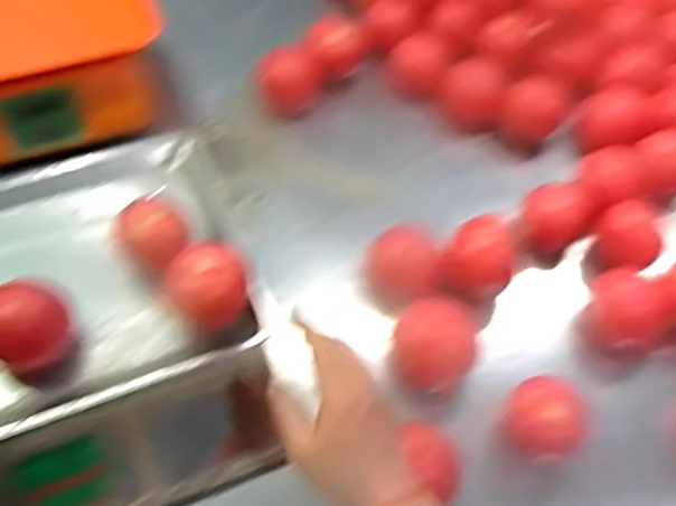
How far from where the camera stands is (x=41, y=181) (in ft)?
2.169

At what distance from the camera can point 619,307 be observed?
0.701m

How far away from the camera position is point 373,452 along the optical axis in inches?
17.79

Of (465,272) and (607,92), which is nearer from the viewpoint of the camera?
(465,272)

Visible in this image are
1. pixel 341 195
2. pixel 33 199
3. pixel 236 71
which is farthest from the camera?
pixel 236 71

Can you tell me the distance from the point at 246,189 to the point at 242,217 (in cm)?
3.7

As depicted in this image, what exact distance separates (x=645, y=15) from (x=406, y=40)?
310 mm

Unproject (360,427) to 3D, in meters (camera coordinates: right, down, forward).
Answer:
(0.015, 0.115, 0.457)

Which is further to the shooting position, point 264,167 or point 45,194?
point 264,167

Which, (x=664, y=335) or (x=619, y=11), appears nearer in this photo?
(x=664, y=335)

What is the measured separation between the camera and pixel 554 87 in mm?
835

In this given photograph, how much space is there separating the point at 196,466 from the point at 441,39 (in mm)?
590

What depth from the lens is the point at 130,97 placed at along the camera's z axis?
0.810 meters

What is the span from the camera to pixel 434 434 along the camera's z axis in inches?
23.46

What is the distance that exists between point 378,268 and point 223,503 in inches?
10.38

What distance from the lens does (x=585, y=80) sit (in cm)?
83.2

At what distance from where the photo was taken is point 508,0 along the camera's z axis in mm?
864

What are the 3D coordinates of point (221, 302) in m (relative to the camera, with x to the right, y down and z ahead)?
(-0.093, 0.040, 0.552)

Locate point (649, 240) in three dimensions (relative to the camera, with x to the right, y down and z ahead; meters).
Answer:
(0.324, -0.013, 0.721)

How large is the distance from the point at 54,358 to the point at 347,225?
353 millimetres

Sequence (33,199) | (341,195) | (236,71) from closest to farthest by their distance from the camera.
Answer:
(33,199) → (341,195) → (236,71)

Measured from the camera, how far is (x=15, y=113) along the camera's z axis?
751 millimetres

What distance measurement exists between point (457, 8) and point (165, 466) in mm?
645
